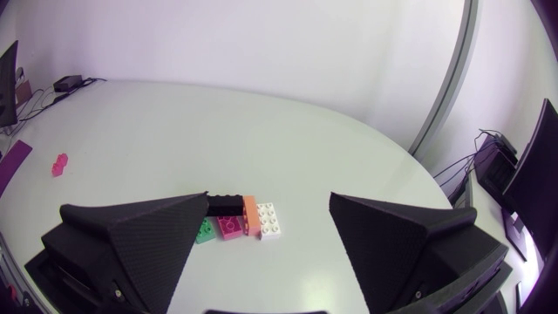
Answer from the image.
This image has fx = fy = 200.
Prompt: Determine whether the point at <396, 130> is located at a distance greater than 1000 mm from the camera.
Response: nope

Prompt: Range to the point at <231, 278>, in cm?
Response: 23.9 cm

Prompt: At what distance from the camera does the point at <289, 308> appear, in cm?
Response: 21.3 cm

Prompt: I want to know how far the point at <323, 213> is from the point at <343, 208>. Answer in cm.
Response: 28.9 cm

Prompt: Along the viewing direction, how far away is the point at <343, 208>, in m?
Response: 0.095 m

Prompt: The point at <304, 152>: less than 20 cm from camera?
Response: nope

